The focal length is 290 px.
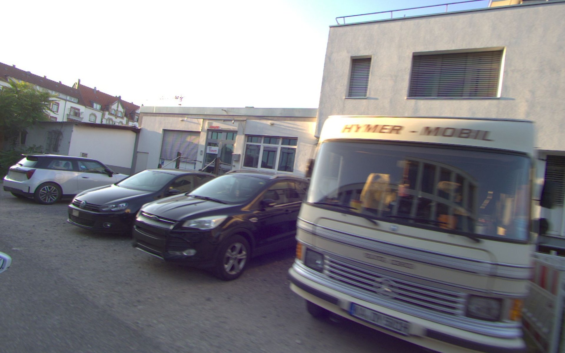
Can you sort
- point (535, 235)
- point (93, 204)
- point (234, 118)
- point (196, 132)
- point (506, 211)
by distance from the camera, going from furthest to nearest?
point (196, 132)
point (234, 118)
point (93, 204)
point (506, 211)
point (535, 235)

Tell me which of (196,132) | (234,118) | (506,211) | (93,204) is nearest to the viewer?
(506,211)

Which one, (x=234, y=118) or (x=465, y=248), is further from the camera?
(x=234, y=118)

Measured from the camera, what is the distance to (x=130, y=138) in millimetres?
17819

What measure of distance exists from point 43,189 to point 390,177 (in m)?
9.49

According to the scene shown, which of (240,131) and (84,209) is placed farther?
(240,131)

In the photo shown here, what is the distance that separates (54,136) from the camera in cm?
1581

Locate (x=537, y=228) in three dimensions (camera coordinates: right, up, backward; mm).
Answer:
(2203, -370, -2522)

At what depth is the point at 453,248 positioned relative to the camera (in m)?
2.41

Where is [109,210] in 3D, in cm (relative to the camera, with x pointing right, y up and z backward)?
(-340, -49, -566)

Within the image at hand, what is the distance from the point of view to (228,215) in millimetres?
4310

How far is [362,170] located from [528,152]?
2221mm

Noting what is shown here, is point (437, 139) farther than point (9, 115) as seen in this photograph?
No

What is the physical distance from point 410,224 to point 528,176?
1.12 meters

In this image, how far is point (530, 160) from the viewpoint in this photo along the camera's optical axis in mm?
2623

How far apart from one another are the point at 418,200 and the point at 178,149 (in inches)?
544

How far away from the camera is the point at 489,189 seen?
152 inches

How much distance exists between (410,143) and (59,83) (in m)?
95.2

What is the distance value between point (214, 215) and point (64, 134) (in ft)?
50.7

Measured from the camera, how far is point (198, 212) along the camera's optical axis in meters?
4.19

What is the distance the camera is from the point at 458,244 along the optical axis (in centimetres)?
241

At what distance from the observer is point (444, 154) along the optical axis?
2.86 meters

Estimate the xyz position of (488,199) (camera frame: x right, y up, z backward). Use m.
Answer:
(2.73, -0.19, -3.87)
